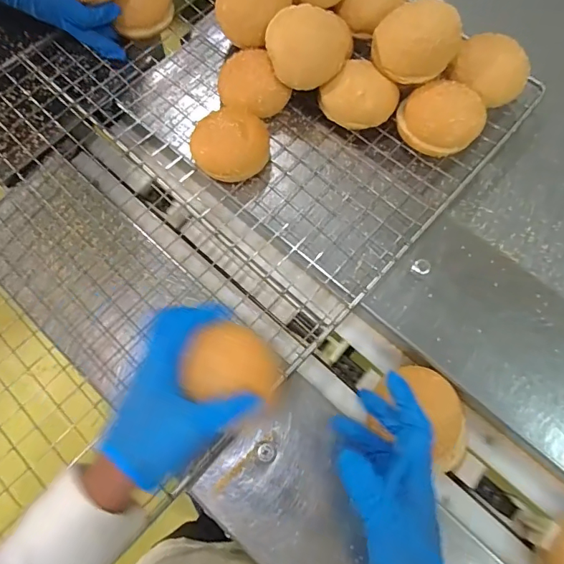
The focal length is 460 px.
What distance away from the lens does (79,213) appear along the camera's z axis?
525mm

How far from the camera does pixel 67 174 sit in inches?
21.16

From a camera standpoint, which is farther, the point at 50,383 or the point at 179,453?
the point at 50,383

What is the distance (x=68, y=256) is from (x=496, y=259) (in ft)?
1.597

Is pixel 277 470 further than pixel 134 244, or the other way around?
pixel 134 244

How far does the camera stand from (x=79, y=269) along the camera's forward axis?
50.9 centimetres

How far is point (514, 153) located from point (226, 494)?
54.5 centimetres

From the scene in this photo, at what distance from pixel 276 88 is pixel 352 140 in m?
0.116

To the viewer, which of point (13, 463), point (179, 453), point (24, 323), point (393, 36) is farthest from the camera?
point (393, 36)

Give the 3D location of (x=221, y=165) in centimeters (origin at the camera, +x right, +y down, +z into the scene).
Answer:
(-6.9, -13.3, 50.7)

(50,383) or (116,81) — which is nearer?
(50,383)

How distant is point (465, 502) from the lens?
496 mm

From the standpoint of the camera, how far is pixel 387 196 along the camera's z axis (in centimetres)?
54.6

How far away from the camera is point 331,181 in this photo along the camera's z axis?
1.809ft

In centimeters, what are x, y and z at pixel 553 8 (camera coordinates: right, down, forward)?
(43.4, -44.0, 73.1)

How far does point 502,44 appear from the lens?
1.800 ft

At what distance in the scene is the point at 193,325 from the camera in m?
0.368

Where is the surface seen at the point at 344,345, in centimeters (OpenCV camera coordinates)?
(6.8, 6.8, 51.5)

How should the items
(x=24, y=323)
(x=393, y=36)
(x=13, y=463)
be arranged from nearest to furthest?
(x=13, y=463) → (x=24, y=323) → (x=393, y=36)

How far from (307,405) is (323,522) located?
104 millimetres

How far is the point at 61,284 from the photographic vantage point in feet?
1.655

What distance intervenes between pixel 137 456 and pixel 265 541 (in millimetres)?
187

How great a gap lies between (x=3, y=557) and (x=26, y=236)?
13.08 inches
